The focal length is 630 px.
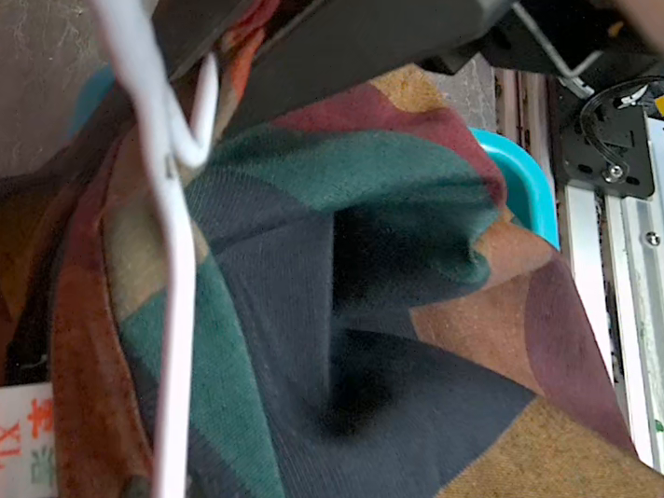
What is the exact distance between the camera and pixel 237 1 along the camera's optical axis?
99 mm

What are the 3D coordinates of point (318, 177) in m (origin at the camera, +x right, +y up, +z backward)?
(-0.004, 0.017, -0.158)

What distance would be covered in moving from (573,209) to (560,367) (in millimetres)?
311

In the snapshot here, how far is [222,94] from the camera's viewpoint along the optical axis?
11.2cm

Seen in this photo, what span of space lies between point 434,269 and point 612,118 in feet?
1.346

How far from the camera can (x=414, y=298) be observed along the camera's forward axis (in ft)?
0.629

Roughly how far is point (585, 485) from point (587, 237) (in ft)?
1.185

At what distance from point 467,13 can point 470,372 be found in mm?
111

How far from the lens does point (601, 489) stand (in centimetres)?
18.8

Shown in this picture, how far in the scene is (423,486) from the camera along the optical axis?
0.535ft

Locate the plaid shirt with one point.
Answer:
[387, 370]

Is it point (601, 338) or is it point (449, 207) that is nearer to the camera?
point (449, 207)

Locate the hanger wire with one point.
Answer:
(179,329)

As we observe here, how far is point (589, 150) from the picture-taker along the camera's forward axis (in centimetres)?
53.4

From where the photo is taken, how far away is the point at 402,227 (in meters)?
0.187

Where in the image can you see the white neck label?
[20,445]

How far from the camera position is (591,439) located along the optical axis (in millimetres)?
197

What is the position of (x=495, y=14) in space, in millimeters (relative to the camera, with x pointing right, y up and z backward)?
(24, 34, -102)
